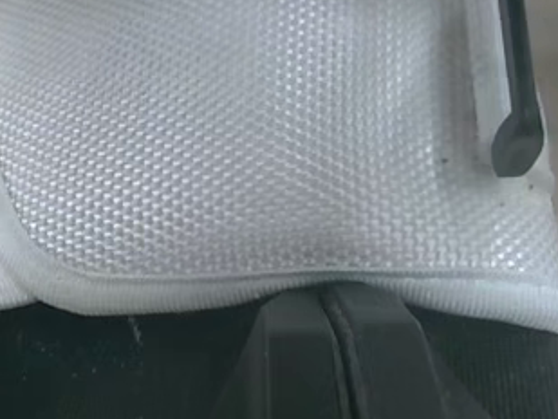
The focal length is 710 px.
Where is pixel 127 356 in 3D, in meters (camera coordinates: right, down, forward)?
(-0.021, 0.021, 0.098)

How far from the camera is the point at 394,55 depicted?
10.3 cm

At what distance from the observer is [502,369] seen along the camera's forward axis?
0.100 meters

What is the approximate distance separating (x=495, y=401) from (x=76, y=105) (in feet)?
0.249

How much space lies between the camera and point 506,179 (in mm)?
100

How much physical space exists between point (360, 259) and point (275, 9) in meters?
0.041

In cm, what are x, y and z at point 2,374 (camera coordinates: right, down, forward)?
(-4.1, 2.5, 10.3)

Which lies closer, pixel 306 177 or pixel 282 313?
pixel 282 313

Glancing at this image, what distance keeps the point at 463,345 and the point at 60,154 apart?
2.54 inches

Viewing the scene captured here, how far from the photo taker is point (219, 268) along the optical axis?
0.092m

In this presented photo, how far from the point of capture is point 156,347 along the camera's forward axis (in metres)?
0.097

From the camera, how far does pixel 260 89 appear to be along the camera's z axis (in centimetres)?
10.3

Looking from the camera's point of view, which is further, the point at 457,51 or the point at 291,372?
the point at 457,51

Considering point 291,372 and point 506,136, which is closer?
point 291,372

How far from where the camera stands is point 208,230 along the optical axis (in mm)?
94

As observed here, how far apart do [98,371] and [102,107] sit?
0.130 ft

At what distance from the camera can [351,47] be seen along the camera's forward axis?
103 millimetres

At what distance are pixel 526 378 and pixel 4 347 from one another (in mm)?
78

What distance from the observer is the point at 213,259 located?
0.092m

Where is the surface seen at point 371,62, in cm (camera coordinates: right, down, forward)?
(1.3, -2.0, 10.2)

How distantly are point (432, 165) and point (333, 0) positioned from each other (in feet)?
0.095
